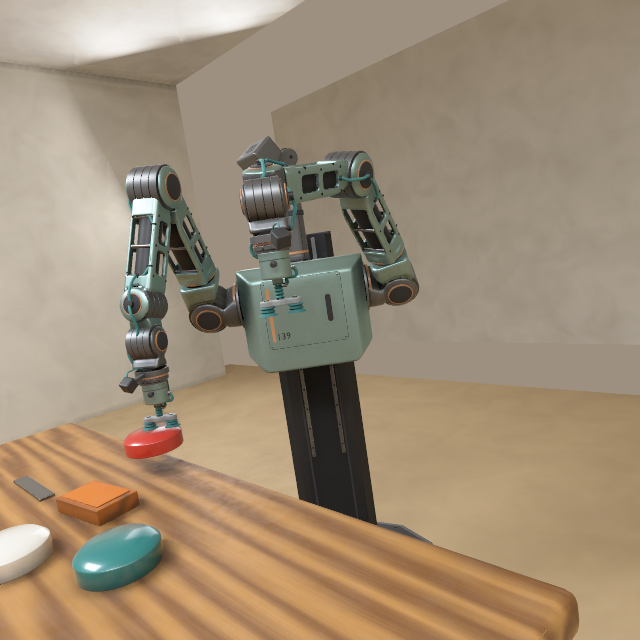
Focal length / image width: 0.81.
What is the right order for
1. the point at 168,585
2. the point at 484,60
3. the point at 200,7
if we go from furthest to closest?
the point at 484,60, the point at 200,7, the point at 168,585

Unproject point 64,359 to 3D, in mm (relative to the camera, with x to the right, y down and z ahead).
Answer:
(-2291, 354, 4701)

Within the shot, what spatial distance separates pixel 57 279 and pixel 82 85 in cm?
182.3

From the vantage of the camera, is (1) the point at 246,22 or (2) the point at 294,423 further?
(1) the point at 246,22

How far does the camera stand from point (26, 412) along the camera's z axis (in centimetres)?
447.8

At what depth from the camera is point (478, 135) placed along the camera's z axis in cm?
521.6

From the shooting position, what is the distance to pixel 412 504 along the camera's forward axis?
238.3cm

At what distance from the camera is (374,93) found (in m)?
5.975

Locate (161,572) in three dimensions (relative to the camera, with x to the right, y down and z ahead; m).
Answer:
(-0.217, 0.346, 0.718)

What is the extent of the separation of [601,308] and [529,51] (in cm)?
240.9

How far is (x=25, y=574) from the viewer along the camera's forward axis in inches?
30.14

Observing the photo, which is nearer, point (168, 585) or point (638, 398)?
point (168, 585)

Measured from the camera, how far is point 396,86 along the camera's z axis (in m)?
5.758

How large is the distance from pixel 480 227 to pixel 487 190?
372 millimetres

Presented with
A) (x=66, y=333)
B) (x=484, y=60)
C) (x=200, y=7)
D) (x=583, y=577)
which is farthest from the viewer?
(x=484, y=60)

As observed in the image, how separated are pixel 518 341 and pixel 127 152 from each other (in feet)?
14.213

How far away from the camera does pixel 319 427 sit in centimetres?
155.7

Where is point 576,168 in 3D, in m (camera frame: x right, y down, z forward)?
(2.274, -1.343, 4.648)

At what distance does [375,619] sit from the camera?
0.566 metres

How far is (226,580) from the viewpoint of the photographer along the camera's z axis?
0.677 m

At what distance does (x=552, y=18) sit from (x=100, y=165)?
4.273 metres

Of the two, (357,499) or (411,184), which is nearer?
(357,499)

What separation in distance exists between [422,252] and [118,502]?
5352mm
